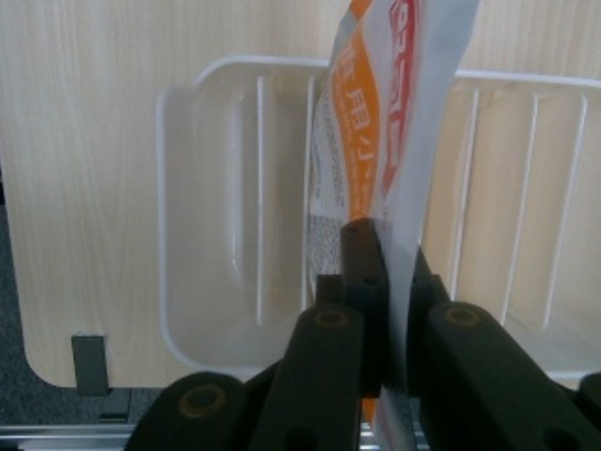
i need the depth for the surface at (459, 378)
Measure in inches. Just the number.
2.3
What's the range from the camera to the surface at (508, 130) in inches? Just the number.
9.6
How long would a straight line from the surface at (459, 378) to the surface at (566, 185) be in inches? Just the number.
9.5
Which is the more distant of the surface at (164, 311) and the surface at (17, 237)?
surface at (17, 237)
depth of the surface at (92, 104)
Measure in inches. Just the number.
10.0
